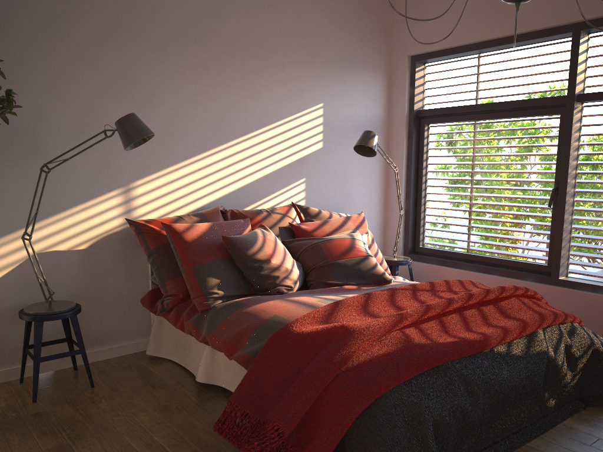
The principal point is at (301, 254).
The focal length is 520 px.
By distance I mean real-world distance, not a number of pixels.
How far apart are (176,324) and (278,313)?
30.0 inches

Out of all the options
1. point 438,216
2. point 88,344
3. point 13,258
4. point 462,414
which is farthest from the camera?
point 438,216

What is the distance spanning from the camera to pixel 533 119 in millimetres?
4188

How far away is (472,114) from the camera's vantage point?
180 inches

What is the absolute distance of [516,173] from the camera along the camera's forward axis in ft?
14.3

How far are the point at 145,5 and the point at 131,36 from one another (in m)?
0.24

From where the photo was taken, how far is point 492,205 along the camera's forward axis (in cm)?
454

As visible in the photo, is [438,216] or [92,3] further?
[438,216]

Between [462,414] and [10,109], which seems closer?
[462,414]

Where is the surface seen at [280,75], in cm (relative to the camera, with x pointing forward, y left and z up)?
(422, 17, 145)

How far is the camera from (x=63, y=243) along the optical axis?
333 cm

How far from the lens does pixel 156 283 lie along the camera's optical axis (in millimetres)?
3656

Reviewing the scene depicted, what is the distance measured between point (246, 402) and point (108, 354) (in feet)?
5.50

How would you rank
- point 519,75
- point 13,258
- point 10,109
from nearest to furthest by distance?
1. point 10,109
2. point 13,258
3. point 519,75

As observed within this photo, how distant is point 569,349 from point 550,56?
7.88 ft

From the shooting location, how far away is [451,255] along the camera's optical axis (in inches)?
191

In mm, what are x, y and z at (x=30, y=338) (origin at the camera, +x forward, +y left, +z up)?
(3283, 1704, -526)

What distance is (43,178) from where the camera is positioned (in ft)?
10.5

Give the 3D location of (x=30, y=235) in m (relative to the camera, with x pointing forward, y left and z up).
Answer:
(3.00, 1.56, 0.11)

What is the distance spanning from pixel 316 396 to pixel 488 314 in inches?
49.2

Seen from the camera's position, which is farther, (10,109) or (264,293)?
(264,293)

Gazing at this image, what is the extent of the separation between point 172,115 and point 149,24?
23.6 inches

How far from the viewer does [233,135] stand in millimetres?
4014
